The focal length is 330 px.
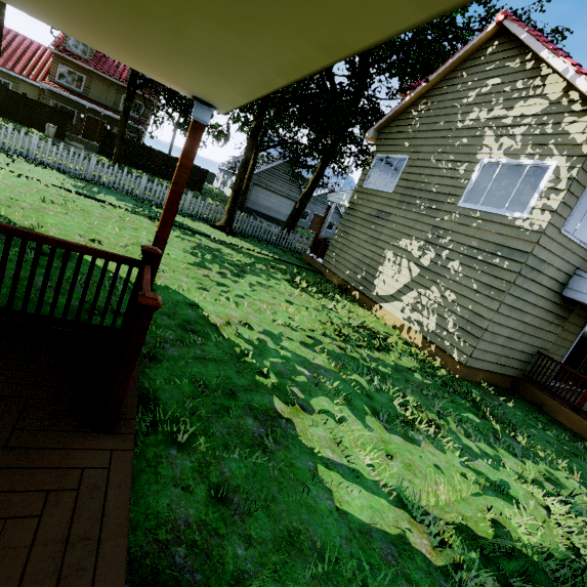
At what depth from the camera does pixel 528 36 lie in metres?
8.42

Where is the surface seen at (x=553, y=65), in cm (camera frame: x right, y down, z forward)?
(619, -546, 770)

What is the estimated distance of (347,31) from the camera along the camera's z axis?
3.34ft

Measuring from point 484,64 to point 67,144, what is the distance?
2663cm

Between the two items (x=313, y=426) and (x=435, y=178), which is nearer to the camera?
(x=313, y=426)

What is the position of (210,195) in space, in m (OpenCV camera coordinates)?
(-7.94, -9.42, 30.69)

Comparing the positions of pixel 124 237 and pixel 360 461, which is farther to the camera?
pixel 124 237

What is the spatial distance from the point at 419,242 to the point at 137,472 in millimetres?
9804

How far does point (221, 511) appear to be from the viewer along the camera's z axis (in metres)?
2.57

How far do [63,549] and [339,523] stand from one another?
6.96ft

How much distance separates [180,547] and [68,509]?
0.82 m

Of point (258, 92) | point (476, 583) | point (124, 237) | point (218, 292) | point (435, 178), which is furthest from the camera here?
point (435, 178)

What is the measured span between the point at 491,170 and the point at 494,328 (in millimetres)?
4271

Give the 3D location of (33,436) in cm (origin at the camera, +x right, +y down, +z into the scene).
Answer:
(-162, 89, 205)

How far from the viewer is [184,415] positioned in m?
3.32

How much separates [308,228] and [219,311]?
3638 centimetres

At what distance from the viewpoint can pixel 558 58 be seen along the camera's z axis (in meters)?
7.63

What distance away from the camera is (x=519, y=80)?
8652mm

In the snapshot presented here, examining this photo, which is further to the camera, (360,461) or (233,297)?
(233,297)

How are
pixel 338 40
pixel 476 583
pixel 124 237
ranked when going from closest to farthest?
pixel 338 40, pixel 476 583, pixel 124 237

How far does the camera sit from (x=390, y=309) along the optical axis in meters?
10.7

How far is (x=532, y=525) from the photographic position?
4.03m

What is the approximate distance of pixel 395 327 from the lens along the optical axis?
34.1 ft
